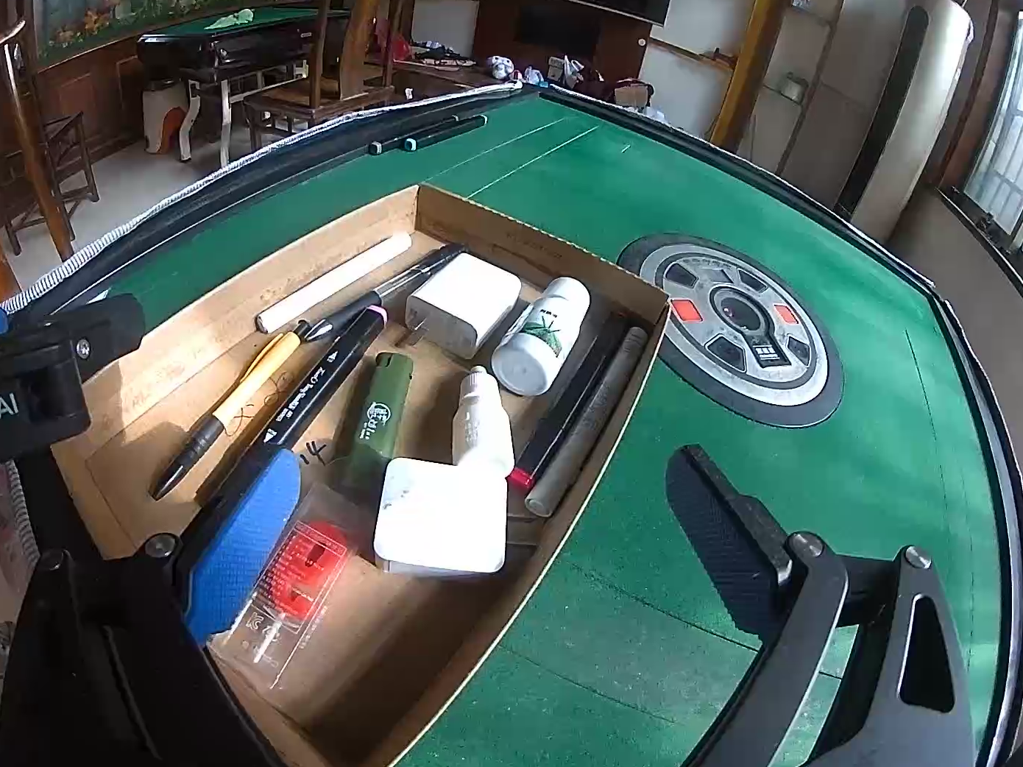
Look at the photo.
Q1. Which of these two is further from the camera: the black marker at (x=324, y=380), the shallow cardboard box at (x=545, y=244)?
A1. That would be the shallow cardboard box.

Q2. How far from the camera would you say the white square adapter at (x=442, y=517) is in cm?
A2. 16.2 cm or so.

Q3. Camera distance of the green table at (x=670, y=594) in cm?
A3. Roughly 17.0 cm.

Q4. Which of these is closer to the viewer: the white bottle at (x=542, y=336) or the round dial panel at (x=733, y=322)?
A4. The white bottle, it seems.

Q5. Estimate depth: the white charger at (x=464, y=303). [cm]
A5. The depth is 24.9 cm.

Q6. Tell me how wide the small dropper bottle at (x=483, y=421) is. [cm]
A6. Best guess: 2.5 cm.

